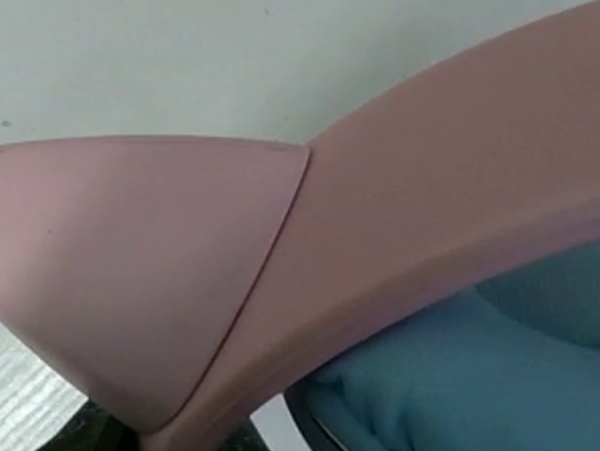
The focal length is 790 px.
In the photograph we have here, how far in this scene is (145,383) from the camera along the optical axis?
101mm

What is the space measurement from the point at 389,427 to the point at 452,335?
1.4 centimetres

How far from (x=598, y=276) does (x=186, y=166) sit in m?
0.058

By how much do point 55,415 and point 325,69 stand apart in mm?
173

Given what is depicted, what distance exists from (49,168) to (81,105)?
217 mm

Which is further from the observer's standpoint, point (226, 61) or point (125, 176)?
point (226, 61)

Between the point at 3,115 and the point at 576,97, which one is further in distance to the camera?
the point at 3,115

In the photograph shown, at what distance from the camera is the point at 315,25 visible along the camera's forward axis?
321mm

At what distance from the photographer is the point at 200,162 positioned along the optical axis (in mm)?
101

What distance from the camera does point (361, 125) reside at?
0.324ft

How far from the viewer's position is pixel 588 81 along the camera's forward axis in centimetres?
8.6

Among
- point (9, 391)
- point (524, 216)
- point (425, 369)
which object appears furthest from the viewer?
point (9, 391)

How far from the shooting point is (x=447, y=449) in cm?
9.9

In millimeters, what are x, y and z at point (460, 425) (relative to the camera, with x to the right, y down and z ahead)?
(20, 25, 99)

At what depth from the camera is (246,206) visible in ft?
0.327

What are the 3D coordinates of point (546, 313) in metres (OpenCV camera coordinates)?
(0.033, 0.012, 0.111)

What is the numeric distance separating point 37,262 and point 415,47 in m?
0.251

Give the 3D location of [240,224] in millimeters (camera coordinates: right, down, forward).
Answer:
(-8, 0, 99)

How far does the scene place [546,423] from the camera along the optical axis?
0.101 m

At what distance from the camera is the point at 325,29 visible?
1.054ft

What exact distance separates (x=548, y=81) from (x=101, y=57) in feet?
0.818

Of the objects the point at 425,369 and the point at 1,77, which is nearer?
the point at 425,369

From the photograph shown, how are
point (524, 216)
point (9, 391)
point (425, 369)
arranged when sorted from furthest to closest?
point (9, 391)
point (425, 369)
point (524, 216)
